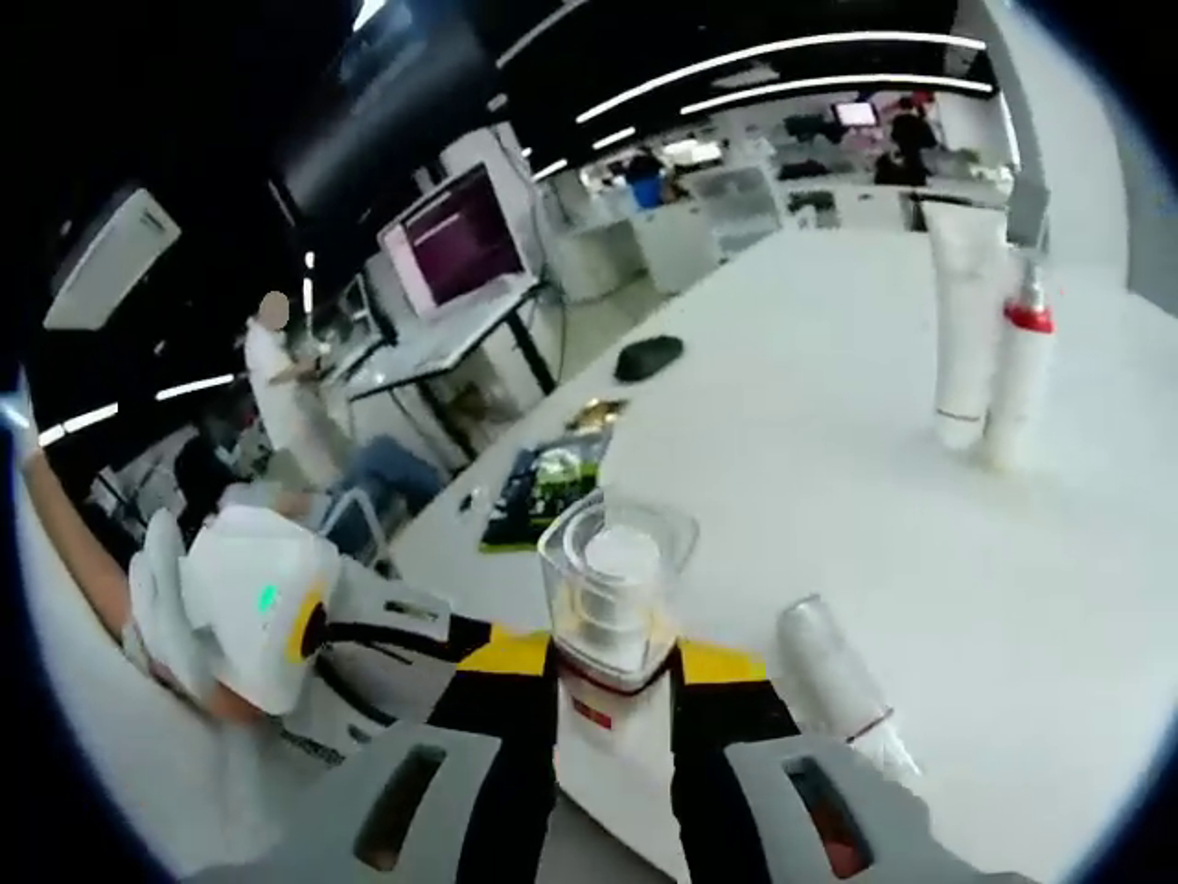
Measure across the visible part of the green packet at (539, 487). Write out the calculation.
Real size ≈ 17.1 cm
Opposite edges: (481, 542), (599, 431)
Apparent size = √((599 − 481)² + (542 − 431)²) = 162 px
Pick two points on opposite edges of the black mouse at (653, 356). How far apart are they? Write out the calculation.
Real size ≈ 9.6 cm
Opposite edges: (615, 369), (684, 346)
Apparent size = √((684 − 615)² + (369 − 346)²) = 73 px
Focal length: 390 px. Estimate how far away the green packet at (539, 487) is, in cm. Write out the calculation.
Distance from the camera = focal length × real size / apparent size = 390 × 17.1 / 162 = 41.2 cm
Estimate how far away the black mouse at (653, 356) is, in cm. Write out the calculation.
Distance from the camera = focal length × real size / apparent size = 390 × 9.6 / 73 = 51.3 cm
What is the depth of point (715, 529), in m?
0.276
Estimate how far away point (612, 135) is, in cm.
332.9
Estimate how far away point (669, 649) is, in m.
0.098
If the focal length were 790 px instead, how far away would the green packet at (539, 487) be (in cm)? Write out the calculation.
Distance from the camera = focal length × real size / apparent size = 790 × 17.1 / 162 = 83.4 cm
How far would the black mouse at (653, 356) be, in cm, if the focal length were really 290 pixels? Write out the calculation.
Distance from the camera = focal length × real size / apparent size = 290 × 9.6 / 73 = 38.1 cm
